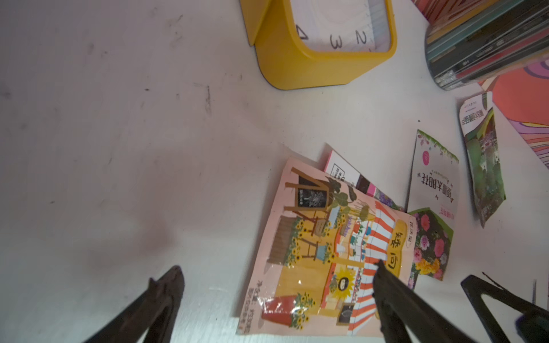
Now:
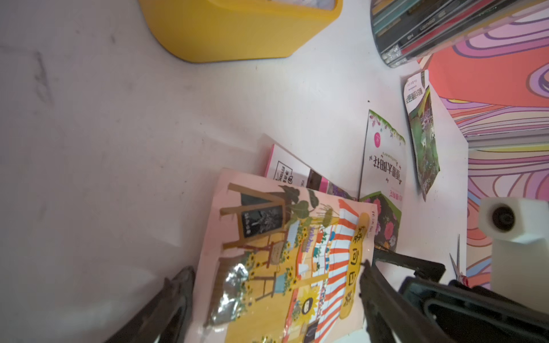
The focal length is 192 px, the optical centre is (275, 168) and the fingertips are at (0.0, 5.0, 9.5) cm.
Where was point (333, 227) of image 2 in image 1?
[369, 222]
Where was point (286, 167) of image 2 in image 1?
[340, 169]
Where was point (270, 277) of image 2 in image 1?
[313, 243]
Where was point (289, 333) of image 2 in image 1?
[326, 301]
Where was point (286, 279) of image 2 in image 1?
[326, 251]
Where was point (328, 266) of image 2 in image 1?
[363, 257]
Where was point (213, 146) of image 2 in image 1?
[289, 147]
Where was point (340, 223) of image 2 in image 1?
[376, 222]
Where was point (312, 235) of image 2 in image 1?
[350, 223]
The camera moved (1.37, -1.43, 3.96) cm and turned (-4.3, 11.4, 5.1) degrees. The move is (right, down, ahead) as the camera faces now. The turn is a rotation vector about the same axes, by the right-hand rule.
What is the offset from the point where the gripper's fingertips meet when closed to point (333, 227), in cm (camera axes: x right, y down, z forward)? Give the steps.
In image 1: (369, 222)
Lens distortion: small
With the camera's turn undone = (369, 222) rotated by (4.3, -11.4, -5.1) degrees = (328, 197)
Parallax in y = 197 - 227 = -30 px
Pixels from centre = 197 - 168 = 29 px
Depth = (focal length · move down - pixels from centre · move ahead) / parallax = (192 · (-1.43) - 29 · 3.96) / (-30) = (-274.56 - 114.84) / (-30) = -389.4 / (-30) = 13.0 cm
Right of the camera ≈ 3.9 cm
Down from the camera ≈ 3.7 cm
Offset = (right, down, depth) - fingertips = (3.9, 3.7, 13.0) - (0.0, 5.0, 9.5) = (3.9, -1.3, 3.5) cm
Between the fingers? no
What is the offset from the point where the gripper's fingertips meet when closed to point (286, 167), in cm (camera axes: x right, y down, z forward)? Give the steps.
In image 1: (340, 169)
Lens distortion: small
With the camera's turn undone = (340, 169) rotated by (4.3, -11.4, -5.1) degrees = (299, 151)
Parallax in y = 151 - 167 = -16 px
Pixels from centre = 151 - 168 = -17 px
Depth = (focal length · move down - pixels from centre · move ahead) / parallax = (192 · (-1.43) - (-17) · 3.96) / (-16) = (-274.56 - (-67.32)) / (-16) = -207.24 / (-16) = 13.0 cm
Right of the camera = (x - centre x) · depth / focal length = (286 - 275) · 13.0 / 192 = 0.7 cm
Down from the camera = (y - centre y) · depth / focal length = (167 - 168) · 13.0 / 192 = -0.1 cm
Offset = (right, down, depth) - fingertips = (0.7, -0.1, 13.0) - (0.0, 5.0, 9.5) = (0.7, -5.1, 3.5) cm
Between the fingers? no
